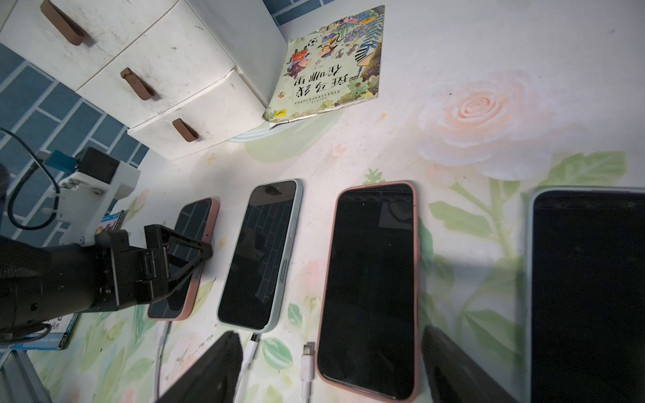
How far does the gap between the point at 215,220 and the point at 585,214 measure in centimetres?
35.6

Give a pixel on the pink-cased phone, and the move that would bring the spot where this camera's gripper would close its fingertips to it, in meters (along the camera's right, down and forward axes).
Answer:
(372, 286), offset (0.036, 0.005, 0.081)

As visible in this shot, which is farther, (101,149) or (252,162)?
(101,149)

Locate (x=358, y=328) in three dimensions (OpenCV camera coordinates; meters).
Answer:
(0.025, 0.082, 0.168)

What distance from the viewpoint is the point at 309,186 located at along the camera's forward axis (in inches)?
10.33

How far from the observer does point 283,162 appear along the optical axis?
0.302 meters

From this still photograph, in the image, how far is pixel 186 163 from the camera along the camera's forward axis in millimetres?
432

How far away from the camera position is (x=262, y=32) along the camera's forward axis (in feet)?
1.185

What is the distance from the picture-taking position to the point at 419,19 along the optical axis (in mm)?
299

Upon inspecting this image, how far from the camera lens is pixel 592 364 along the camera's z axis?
11.1 centimetres

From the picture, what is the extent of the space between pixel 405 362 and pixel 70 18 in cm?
45.2

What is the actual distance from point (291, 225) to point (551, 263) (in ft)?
0.659

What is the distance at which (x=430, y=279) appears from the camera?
167mm

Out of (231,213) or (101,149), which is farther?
(101,149)

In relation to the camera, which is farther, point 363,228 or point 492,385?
point 363,228

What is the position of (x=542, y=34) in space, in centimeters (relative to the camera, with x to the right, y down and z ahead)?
(20.1, -15.2, 21.0)

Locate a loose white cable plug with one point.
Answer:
[309, 351]

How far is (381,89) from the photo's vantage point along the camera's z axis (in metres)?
0.275

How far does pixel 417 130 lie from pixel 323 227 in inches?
5.15
